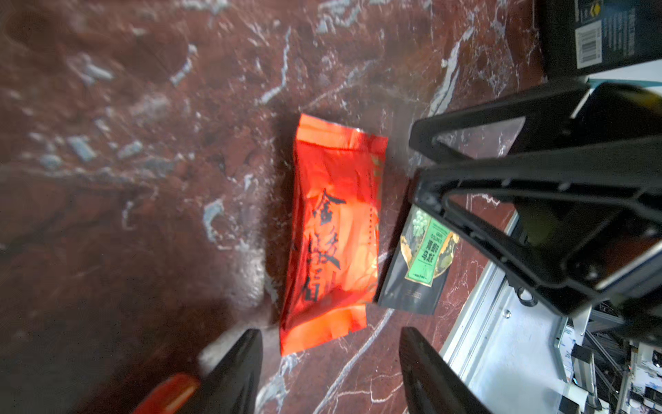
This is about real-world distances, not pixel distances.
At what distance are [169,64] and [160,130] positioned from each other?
0.075 ft

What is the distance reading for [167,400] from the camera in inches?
3.15

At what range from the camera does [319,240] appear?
0.103 m

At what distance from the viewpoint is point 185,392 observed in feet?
0.280

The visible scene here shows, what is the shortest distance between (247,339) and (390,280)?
0.348ft

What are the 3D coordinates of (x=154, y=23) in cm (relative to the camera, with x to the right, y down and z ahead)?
(-6.2, -6.1, 8.2)

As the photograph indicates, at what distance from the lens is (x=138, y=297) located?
0.087 meters

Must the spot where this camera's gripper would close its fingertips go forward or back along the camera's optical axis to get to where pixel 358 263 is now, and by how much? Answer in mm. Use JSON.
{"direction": "forward", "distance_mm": 21}

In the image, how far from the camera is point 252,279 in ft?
0.363

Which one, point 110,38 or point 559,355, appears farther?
point 559,355

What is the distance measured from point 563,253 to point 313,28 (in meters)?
0.144

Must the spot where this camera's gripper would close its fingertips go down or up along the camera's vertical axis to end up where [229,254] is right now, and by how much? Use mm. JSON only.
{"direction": "up", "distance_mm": 30}

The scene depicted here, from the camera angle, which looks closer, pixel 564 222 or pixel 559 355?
pixel 564 222

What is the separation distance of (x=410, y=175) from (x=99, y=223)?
0.166m

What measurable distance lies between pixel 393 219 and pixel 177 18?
14.8 centimetres

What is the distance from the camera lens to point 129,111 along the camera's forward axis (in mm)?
80

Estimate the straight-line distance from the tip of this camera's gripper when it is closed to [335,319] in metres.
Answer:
0.030

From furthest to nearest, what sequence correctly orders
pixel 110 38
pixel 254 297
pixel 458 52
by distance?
pixel 458 52 > pixel 254 297 > pixel 110 38

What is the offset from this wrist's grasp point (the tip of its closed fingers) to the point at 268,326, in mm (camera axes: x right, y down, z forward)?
(-31, 6, 22)

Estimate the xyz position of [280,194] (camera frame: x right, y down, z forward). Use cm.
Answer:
(-2.5, -0.5, 11.5)

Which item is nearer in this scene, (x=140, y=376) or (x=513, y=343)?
(x=140, y=376)

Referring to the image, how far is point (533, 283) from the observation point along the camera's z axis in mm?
97

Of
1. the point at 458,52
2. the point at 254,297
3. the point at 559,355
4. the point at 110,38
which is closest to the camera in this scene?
the point at 110,38

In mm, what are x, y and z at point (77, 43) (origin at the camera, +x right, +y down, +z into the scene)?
(-79, -48, 72)

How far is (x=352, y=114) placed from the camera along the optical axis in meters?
0.135

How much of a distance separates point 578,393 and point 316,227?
83.1 cm

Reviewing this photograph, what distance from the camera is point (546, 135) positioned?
0.123 meters
